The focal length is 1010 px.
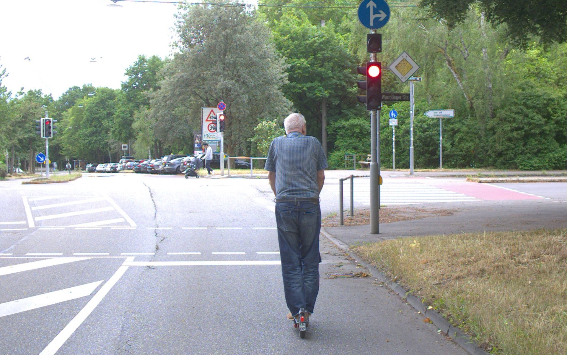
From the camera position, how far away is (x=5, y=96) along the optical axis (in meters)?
68.0

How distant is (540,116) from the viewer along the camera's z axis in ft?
158

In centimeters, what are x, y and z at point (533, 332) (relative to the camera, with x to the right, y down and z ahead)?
(187, 117, 750)

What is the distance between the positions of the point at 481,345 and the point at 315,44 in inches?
2372

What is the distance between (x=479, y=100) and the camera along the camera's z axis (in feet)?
166

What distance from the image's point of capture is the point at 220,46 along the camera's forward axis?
190 ft

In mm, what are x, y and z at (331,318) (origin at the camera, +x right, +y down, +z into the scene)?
(478, 1380, 9734)

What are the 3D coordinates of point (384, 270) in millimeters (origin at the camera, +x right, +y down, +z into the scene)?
(1319, 1227, 12905)

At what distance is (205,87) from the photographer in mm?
59386

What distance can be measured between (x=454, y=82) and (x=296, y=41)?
1190 centimetres

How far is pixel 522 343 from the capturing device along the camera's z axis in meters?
7.00

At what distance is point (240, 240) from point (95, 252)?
311cm

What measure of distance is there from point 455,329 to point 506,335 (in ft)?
4.34

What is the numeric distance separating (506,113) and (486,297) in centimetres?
4083

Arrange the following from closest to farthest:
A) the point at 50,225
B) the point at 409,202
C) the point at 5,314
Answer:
the point at 5,314, the point at 50,225, the point at 409,202

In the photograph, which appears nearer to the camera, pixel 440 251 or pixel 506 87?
pixel 440 251

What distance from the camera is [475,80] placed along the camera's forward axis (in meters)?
49.4

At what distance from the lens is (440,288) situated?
33.8ft

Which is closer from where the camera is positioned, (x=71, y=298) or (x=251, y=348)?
(x=251, y=348)

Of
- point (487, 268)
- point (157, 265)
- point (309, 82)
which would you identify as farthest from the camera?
point (309, 82)

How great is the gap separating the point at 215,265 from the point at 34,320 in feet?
15.8

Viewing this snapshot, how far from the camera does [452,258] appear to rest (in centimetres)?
1211
